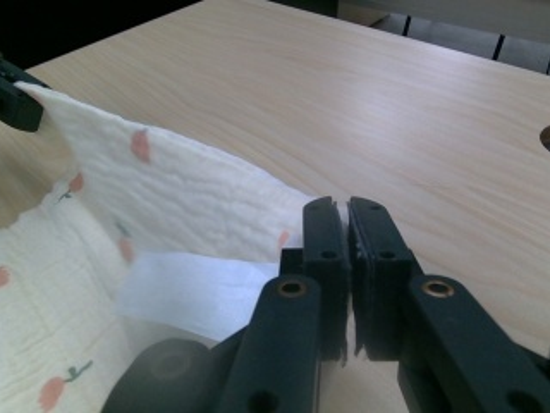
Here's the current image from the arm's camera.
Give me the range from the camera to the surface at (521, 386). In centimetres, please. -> Maybe 4.4 centimetres.
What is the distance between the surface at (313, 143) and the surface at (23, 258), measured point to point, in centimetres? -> It comes to 22.0 centimetres.
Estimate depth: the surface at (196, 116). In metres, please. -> The depth is 0.357 metres.
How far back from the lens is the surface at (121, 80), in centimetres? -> I'd estimate 43.8 centimetres.
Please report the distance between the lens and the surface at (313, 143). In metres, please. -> It's about 0.300 metres away.
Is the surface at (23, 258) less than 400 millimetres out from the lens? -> yes
